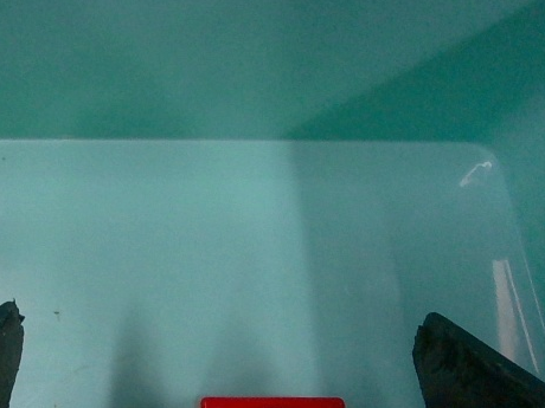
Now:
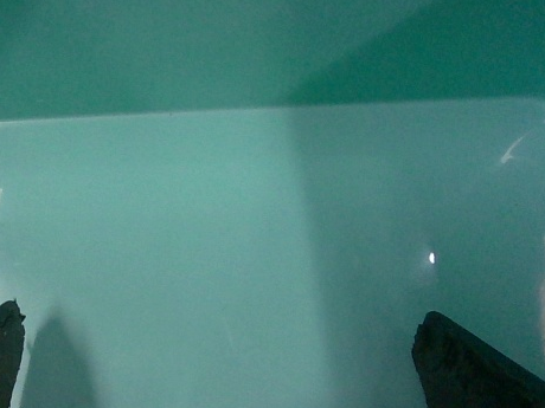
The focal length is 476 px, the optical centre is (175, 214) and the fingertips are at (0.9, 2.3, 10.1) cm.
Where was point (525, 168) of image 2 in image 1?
[472, 197]
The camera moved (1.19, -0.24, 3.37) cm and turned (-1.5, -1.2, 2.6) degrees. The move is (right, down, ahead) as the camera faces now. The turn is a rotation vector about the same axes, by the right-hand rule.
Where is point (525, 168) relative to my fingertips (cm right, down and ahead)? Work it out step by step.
Same point in image 1: (472, 197)
Lens distortion: small
Without the rotation = (472, 197) rotated by (1.5, 1.2, -2.6) degrees = (485, 170)
Parallax in x = 485 - 525 = -40 px
Pixels from centre = 485 - 175 = 310 px
Depth = (focal length * move right - pixels from centre * move ahead) / parallax = (476 * 1.19 - 310 * 3.37) / (-40) = (566.44 - 1044.7) / (-40) = -478.26 / (-40) = 12.0 cm
Right of the camera = (x - centre x) * depth / focal length = (525 - 175) * 12.0 / 476 = 8.8 cm
Down from the camera = (y - centre y) * depth / focal length = (168 - 214) * 12.0 / 476 = -1.2 cm
Offset = (right, down, depth) - fingertips = (8.8, -1.2, 12.0) - (0.9, 2.3, 10.1) = (7.9, -3.5, 1.9) cm
Between the fingers? no
